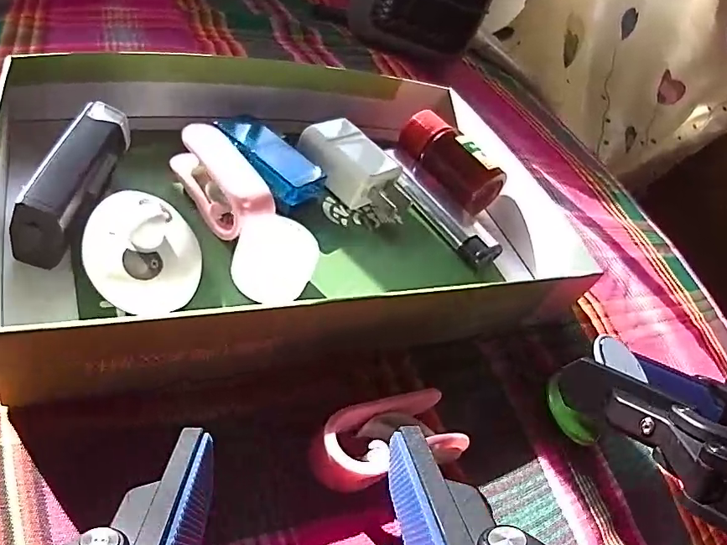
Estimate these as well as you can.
Which vertical direction in the frame gets the green-lined shallow box at 45,352 over to the pink clip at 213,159?
up
Moving the green-lined shallow box at 45,352 horizontally to reach the pink clip: right or left?
right
The green-lined shallow box at 45,352 doesn't move, so does the pink clip have to travel farther from the camera or closer to the camera to get to it?
closer
Is the pink clip too wide for the jaws at an opening of 2 inches? Write 1 for yes and 0 for no.
0
